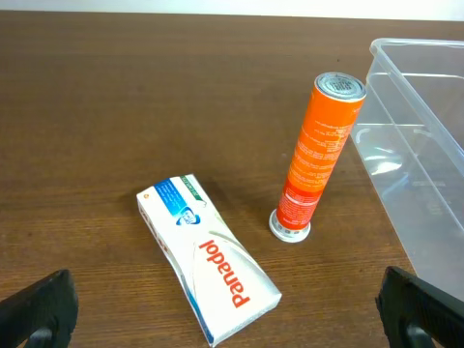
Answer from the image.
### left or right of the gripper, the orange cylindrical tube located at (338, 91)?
Should be right.

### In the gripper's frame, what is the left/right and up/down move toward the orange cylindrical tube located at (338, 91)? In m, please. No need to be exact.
Shift 0.06m to the right and 0.04m up.

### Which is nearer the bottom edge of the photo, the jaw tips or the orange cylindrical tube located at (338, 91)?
The jaw tips are closer to the bottom edge than the orange cylindrical tube located at (338, 91).

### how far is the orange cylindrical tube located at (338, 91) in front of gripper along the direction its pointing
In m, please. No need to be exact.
Approximately 0.09m.

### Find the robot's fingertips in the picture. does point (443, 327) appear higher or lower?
Point (443, 327) is lower in the picture.

